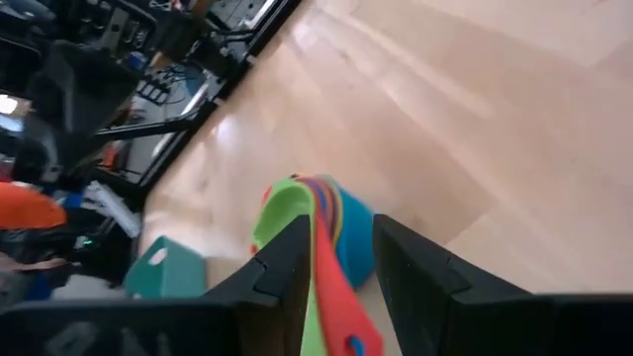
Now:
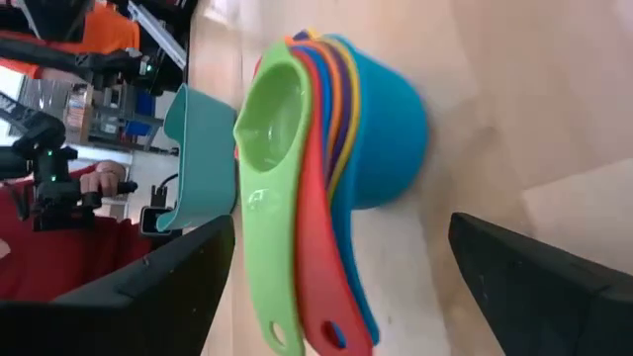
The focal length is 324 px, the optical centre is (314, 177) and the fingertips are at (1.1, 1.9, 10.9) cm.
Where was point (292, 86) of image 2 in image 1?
[293, 202]
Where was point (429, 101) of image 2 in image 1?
[376, 212]
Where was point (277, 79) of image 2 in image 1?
[284, 198]
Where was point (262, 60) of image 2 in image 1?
[272, 189]
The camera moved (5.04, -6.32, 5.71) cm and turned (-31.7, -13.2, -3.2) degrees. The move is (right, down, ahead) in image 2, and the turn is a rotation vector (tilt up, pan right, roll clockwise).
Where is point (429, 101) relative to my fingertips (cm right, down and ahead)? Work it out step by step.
In image 1: (376, 212)
Lens distortion: small
With the camera's turn undone = (376, 212) rotated by (31.7, 13.2, 3.2) degrees = (475, 23)
Shift in y = 23 − 101 = -78 px
Pixels from centre = 23 − 177 = -154 px
Depth = (focal length × move down − pixels from centre × move ahead) ÷ shift = (324 × (-6.32) − (-154) × 5.71) ÷ (-78) = (-2047.68 − (-879.34)) ÷ (-78) = -1168.34 ÷ (-78) = 15.0 cm
Right of the camera = (x − centre x) × depth ÷ focal length = (429 − 314) × 15.0 ÷ 324 = 5.3 cm
Down from the camera = (y − centre y) × depth ÷ focal length = (101 − 177) × 15.0 ÷ 324 = -3.5 cm
From the fingertips = (right, down, depth) − fingertips = (5.3, -3.5, 15.0) − (1.1, 1.9, 10.9) = (4.2, -5.4, 4.1) cm
Between the fingers? no
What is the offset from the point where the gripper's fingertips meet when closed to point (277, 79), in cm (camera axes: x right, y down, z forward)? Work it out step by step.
In image 1: (284, 198)
Lens distortion: small
With the camera's turn undone = (284, 198) rotated by (31.7, 13.2, 3.2) degrees = (366, 4)
Shift in x = 366 − 277 = 89 px
Pixels from centre = 366 − 314 = 52 px
Depth = (focal length × move right − pixels from centre × move ahead) ÷ shift = (324 × 5.04 − 52 × 5.71) ÷ 89 = (1632.96 − 296.92) ÷ 89 = 1336.04 ÷ 89 = 15.0 cm
Right of the camera = (x − centre x) × depth ÷ focal length = (277 − 314) × 15.0 ÷ 324 = -1.7 cm
Down from the camera = (y − centre y) × depth ÷ focal length = (79 − 177) × 15.0 ÷ 324 = -4.5 cm
From the fingertips = (right, down, depth) − fingertips = (-1.7, -4.5, 15.0) − (1.1, 1.9, 10.9) = (-2.8, -6.4, 4.1) cm
Between the fingers? no
